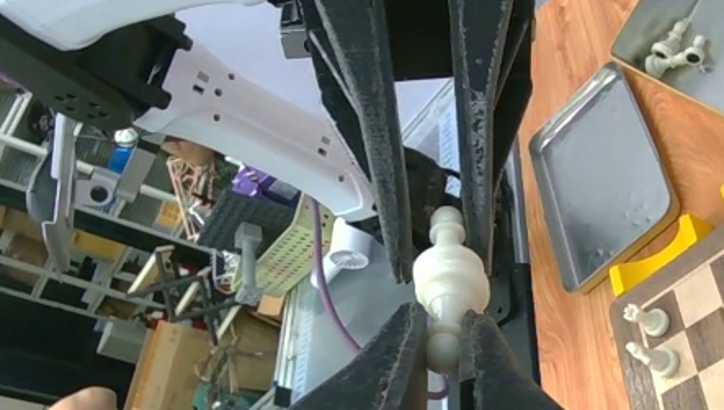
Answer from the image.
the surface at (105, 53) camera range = 48.8 cm
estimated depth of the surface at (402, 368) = 10.4 cm
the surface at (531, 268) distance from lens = 61.8 cm
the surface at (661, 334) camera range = 41.8 cm
